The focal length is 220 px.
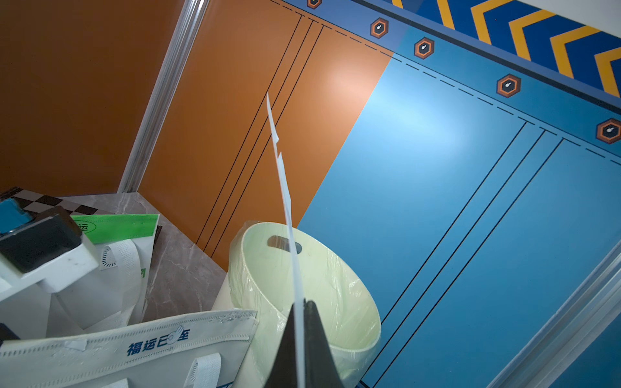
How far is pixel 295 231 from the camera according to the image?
0.494m

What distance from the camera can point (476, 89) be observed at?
19.72 inches

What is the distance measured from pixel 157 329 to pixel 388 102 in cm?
59.3

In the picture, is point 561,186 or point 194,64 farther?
point 194,64

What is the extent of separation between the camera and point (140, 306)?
0.336 meters

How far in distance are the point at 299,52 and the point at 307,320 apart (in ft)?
2.210

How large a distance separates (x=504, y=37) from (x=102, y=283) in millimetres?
841

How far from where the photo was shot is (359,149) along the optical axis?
1.905ft

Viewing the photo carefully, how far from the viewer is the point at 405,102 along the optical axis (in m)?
0.542

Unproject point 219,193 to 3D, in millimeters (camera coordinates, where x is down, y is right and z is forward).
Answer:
(13, -279, 722)

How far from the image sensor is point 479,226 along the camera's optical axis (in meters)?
0.517

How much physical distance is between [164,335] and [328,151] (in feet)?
1.667

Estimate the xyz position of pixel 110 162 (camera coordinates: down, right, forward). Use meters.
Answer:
(-0.085, -0.647, 0.725)

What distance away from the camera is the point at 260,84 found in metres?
0.658

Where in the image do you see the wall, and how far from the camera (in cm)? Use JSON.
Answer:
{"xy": [353, 87], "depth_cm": 57.8}

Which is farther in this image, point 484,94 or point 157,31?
point 157,31

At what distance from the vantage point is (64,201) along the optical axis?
0.558 meters

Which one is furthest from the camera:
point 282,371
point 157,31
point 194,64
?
point 194,64
